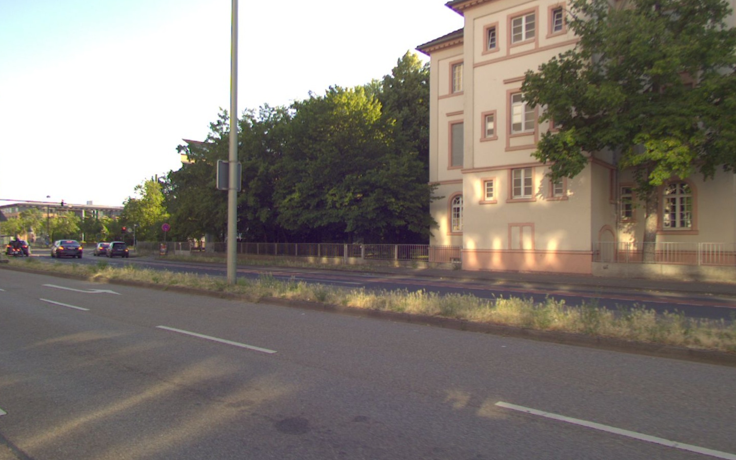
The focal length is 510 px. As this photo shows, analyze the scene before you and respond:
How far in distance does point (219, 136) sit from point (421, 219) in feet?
66.5

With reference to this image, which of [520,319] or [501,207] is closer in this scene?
[520,319]

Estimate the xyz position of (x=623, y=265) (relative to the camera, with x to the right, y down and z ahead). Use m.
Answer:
(9.98, 1.37, 20.81)

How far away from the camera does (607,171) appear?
76.8ft

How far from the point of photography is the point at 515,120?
23944 mm

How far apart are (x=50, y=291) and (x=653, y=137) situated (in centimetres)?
2026

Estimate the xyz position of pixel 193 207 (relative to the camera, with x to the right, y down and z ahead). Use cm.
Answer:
(-1397, -173, 4007)

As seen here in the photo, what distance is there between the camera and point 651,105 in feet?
64.0

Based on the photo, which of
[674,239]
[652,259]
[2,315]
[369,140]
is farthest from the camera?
[369,140]

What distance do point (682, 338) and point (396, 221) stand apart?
23.6 meters

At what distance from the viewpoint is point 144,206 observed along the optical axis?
63348 millimetres

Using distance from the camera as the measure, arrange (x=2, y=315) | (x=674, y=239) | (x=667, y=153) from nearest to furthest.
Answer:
(x=2, y=315) < (x=667, y=153) < (x=674, y=239)

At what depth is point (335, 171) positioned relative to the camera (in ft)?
101

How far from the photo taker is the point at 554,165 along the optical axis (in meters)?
19.2

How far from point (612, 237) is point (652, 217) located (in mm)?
2622

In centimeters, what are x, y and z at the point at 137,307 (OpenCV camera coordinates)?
(-510, 166, 1096)

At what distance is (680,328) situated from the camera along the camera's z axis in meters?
7.11

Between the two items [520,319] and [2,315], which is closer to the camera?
[520,319]

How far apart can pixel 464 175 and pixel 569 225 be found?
8536mm

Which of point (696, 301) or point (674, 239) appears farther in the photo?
point (674, 239)

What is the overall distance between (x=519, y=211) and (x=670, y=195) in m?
6.46

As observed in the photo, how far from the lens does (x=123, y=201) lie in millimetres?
64478

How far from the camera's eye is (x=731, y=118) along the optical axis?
54.4 ft
